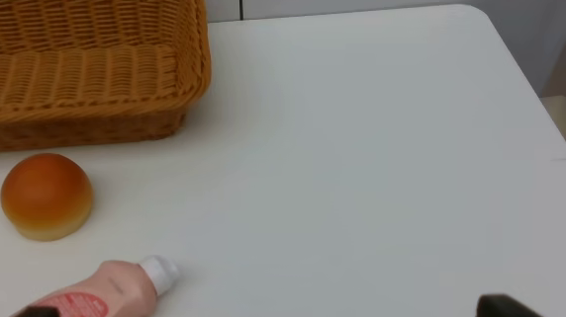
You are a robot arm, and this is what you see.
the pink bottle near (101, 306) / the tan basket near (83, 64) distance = 310 mm
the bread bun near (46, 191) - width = 65 mm
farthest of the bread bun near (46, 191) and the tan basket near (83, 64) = the tan basket
